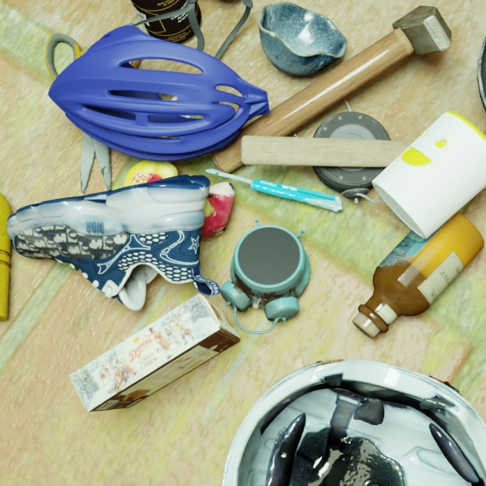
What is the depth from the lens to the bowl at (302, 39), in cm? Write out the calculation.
Opposite edges: (260, 41), (346, 41)
Physical size across the view ≈ 10.1 cm
Apparent size = 346 − 260 = 86 px
Focal length ≈ 770 px
Depth = focal length × physical size ÷ apparent size = 770 × 10.1 ÷ 86 = 90.4 cm
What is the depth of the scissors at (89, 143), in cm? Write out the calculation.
Opposite edges: (64, 34), (107, 188)
Physical size across the view ≈ 19.6 cm
Apparent size = √((107 − 64)² + (188 − 34)²) = 160 px
Depth = focal length × physical size ÷ apparent size = 770 × 19.6 ÷ 160 = 94.3 cm
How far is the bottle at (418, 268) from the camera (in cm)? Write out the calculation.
Opposite edges: (467, 218), (362, 331)
Physical size across the view ≈ 16.2 cm
Apparent size = √((467 − 362)² + (331 − 218)²) = 154 px
Depth = focal length × physical size ÷ apparent size = 770 × 16.2 ÷ 154 = 81.0 cm
